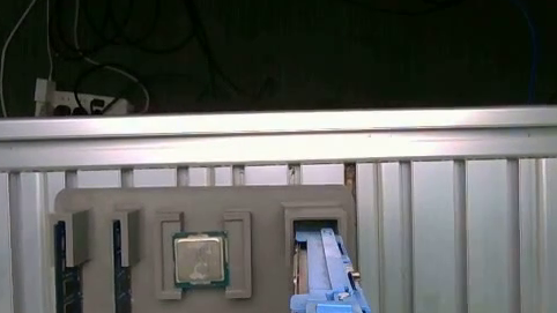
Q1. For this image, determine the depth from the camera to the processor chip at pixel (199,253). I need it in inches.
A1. Estimated at 12 inches.

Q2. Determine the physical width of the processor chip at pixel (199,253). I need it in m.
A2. That'd be about 0.03 metres.

